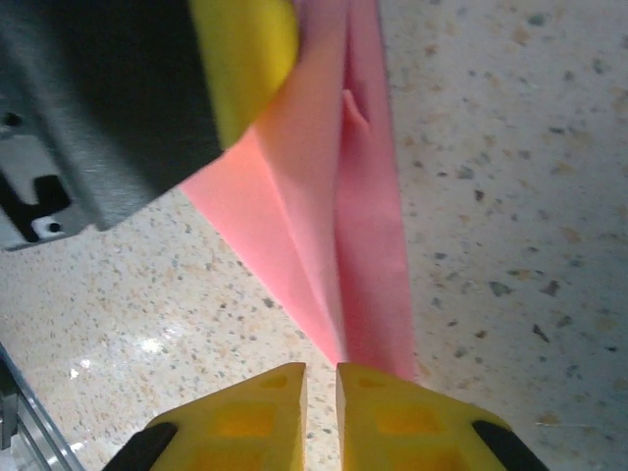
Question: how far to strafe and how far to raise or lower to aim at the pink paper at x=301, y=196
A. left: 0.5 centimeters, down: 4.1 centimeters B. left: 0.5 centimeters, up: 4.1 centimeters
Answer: B.

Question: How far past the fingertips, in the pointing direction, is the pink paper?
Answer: 1.9 centimeters

